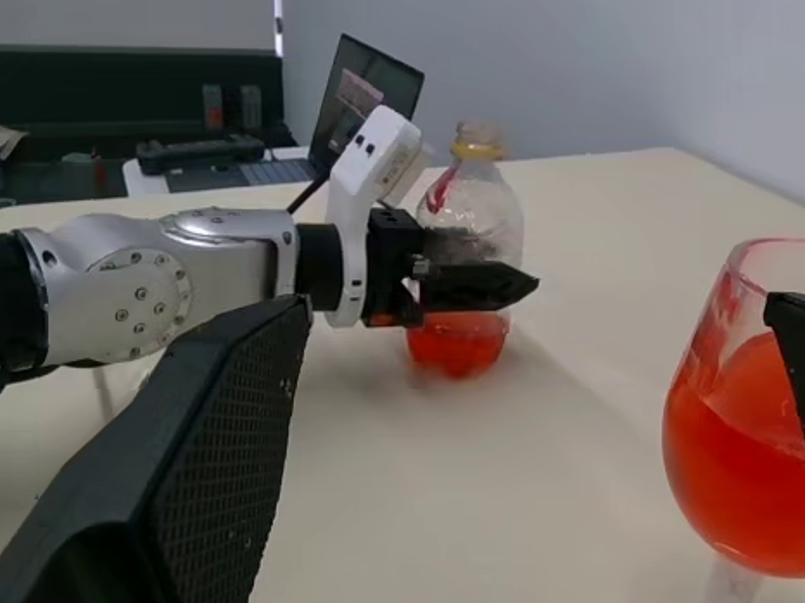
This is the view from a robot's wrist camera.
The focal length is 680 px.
the drink seen at <458, 346>_width ... 56 mm
the drink seen at <458, 346> depth estimate ... 388 mm
